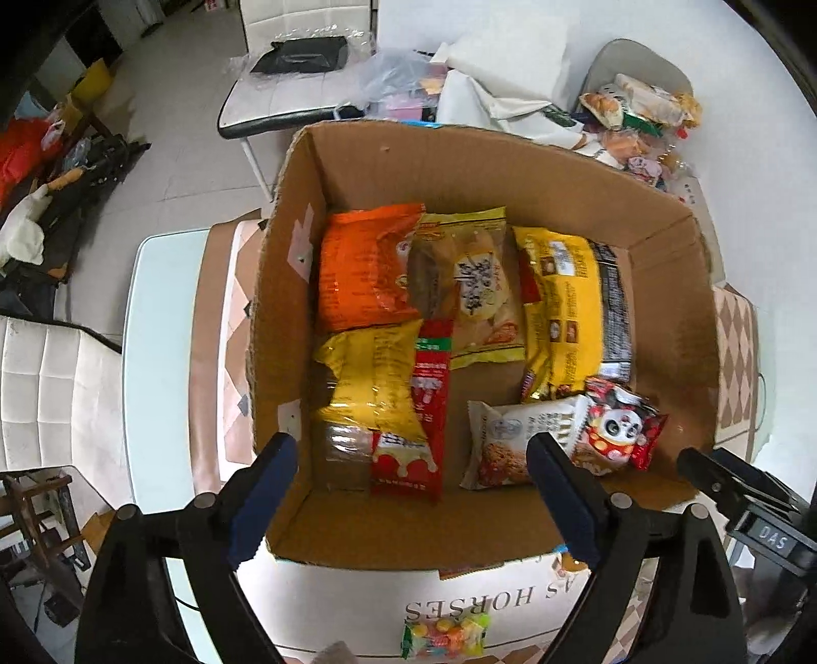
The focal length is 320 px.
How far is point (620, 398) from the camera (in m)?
0.209
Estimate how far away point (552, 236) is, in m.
0.240
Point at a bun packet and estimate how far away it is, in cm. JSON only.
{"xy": [474, 285], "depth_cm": 21.1}
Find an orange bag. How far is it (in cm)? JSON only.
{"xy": [365, 273], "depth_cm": 19.3}
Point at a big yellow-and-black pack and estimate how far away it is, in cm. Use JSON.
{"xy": [571, 311], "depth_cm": 22.0}
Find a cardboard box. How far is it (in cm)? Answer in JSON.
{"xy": [368, 169], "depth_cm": 19.0}
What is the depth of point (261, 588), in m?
0.216
